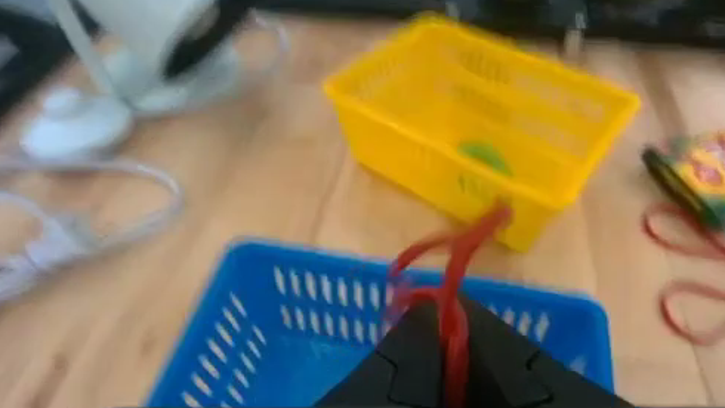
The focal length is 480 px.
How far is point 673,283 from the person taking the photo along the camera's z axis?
0.246 m

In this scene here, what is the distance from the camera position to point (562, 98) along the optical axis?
11.58 inches

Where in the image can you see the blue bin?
(281, 333)

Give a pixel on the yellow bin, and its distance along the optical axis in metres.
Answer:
(480, 105), 0.335 metres

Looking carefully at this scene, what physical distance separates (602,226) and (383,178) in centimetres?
13.8

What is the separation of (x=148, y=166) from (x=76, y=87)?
0.117 m

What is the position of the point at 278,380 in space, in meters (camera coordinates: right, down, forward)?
(-0.038, 0.081, 0.217)

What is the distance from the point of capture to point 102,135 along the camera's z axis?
12.85 inches

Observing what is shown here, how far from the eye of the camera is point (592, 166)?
0.751 feet

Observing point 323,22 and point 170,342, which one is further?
point 323,22

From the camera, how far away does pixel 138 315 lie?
0.815 feet

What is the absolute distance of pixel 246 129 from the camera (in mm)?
349

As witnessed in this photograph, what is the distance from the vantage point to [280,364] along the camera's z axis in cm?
22.3

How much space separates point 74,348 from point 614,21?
18.01 inches

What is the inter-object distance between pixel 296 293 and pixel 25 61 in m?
0.321

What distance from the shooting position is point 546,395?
0.058 metres

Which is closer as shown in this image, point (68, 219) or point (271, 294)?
point (271, 294)

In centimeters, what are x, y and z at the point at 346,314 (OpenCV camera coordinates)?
(-0.7, 5.0, 21.4)

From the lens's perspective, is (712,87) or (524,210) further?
(712,87)
